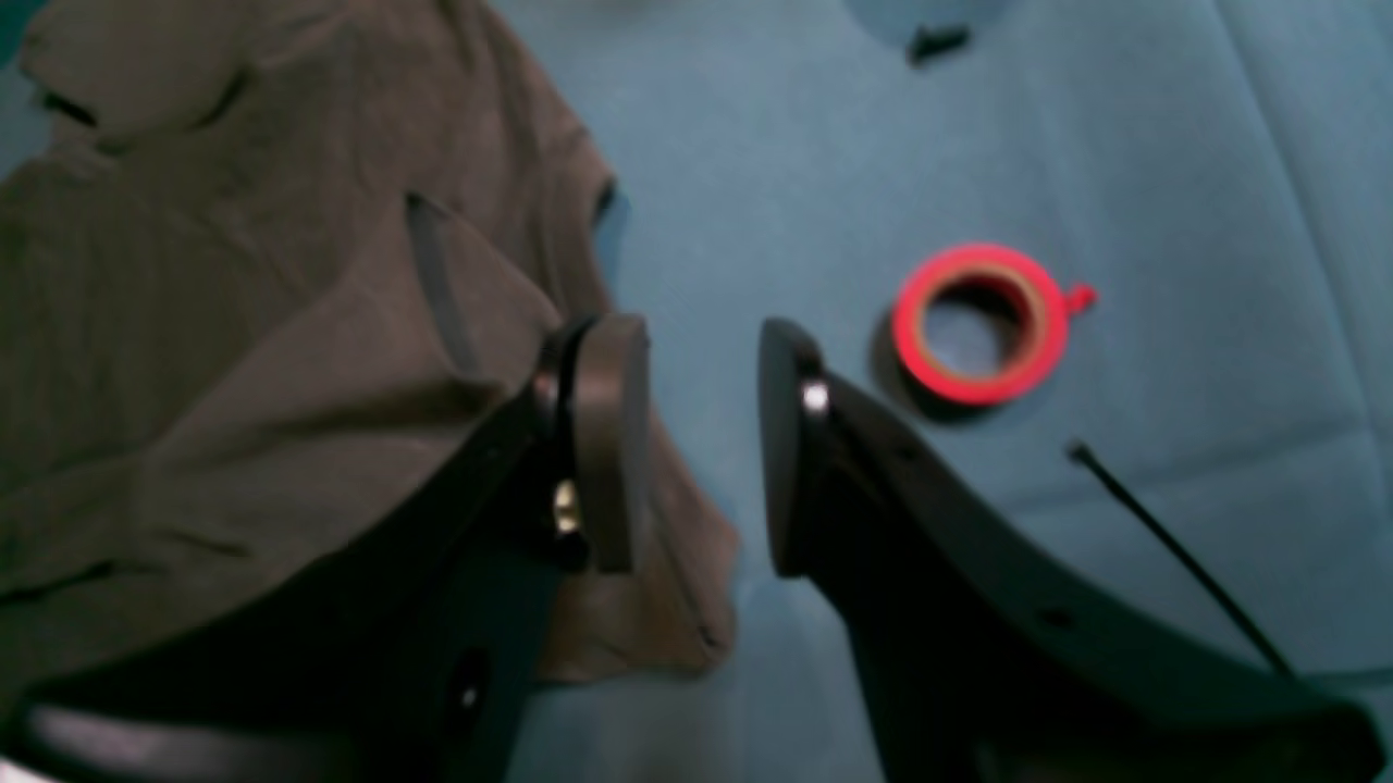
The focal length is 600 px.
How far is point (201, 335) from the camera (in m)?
0.262
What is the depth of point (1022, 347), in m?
0.178
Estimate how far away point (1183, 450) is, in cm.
17.4
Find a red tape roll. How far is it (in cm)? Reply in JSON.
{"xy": [988, 268], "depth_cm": 17.9}
